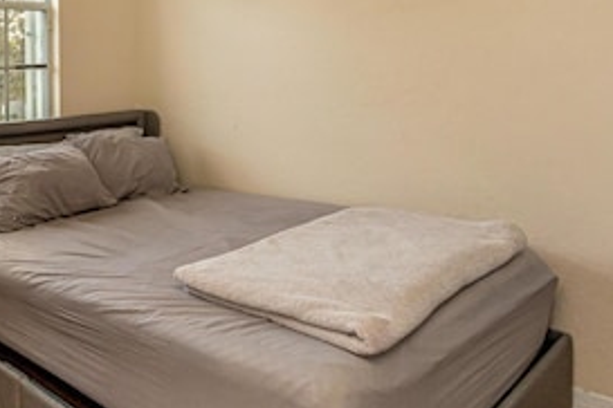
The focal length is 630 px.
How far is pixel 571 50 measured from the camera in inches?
104

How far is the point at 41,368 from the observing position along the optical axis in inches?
82.3

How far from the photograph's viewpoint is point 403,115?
119 inches

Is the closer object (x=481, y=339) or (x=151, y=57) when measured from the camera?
(x=481, y=339)

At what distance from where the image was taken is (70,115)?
3.53 m

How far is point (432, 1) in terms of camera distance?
2877 mm

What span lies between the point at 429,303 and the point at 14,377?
1392 millimetres

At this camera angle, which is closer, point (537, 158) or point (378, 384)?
point (378, 384)

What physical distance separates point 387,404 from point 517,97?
5.36ft

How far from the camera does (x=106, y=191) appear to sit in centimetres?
305

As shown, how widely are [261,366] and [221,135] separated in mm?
2342

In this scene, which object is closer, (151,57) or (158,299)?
(158,299)

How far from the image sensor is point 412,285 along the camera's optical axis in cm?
187

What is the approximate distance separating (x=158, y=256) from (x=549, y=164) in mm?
1572

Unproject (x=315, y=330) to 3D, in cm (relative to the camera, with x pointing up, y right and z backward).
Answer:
(-31, 0, -167)

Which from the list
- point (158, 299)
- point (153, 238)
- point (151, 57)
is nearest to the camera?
point (158, 299)

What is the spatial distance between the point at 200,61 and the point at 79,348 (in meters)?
2.21

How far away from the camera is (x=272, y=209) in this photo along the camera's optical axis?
10.3 ft

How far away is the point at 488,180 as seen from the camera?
2883 mm

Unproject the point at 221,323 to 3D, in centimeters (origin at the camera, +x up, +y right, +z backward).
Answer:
(-32, -24, -173)

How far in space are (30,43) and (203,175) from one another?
4.33 ft

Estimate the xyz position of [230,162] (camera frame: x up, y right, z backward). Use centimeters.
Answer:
(25, -47, -368)

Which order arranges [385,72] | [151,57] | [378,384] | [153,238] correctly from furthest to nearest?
[151,57] → [385,72] → [153,238] → [378,384]
